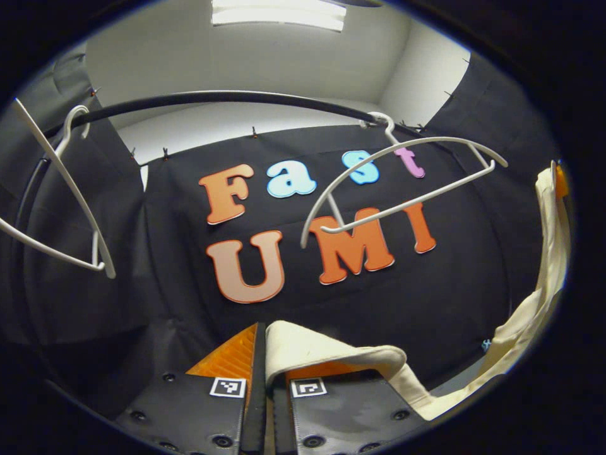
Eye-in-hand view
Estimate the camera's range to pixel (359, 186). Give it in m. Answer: 0.893 metres.
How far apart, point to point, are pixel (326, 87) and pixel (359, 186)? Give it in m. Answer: 1.584 metres.
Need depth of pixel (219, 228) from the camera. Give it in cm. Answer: 84.0 centimetres.
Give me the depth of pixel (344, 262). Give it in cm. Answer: 80.4 centimetres.
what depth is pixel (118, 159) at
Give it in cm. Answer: 56.6 centimetres.
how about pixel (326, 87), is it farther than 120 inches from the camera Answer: No.
